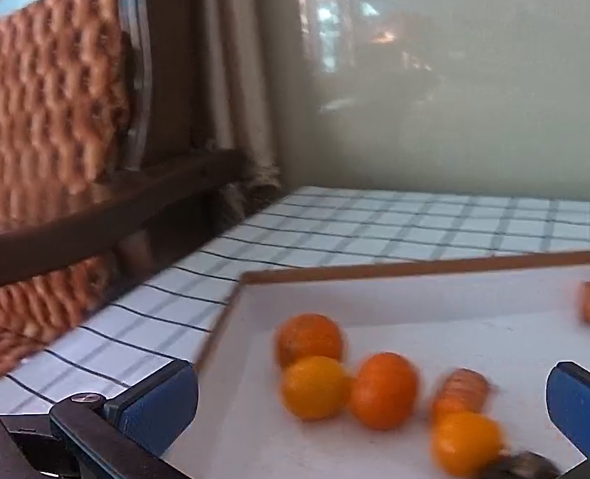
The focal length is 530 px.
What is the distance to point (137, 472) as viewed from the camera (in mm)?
74

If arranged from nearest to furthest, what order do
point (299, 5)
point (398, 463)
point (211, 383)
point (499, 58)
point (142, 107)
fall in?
1. point (398, 463)
2. point (211, 383)
3. point (499, 58)
4. point (142, 107)
5. point (299, 5)

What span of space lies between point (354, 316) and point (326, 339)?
0.202 feet

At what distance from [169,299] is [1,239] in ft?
0.52

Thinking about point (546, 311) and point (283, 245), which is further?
point (283, 245)

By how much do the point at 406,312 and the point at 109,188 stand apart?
36.4cm

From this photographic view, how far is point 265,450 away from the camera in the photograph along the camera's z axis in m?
0.26

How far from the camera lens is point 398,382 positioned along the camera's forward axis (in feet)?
0.82

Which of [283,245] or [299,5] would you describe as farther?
[299,5]

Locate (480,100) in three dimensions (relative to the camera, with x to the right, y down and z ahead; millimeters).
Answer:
(221, -169, 601)

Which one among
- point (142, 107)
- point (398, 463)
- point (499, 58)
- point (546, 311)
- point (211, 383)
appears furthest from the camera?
point (142, 107)

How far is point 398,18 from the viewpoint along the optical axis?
0.62 meters

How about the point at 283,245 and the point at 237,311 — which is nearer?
the point at 237,311

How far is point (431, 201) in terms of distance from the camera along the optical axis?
0.60 meters

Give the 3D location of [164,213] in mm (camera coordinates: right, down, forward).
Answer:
(-155, -31, 622)

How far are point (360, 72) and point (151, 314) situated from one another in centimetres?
42.2

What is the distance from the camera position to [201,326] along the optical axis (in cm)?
39.6

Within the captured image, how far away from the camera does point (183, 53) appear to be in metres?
0.66

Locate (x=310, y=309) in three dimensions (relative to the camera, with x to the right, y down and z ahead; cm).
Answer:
(1.0, 4.7, 35.8)

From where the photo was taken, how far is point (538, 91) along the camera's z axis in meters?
0.56

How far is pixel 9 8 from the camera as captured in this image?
80.6 cm

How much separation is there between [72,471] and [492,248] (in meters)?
0.43

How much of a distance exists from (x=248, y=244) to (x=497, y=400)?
329 millimetres
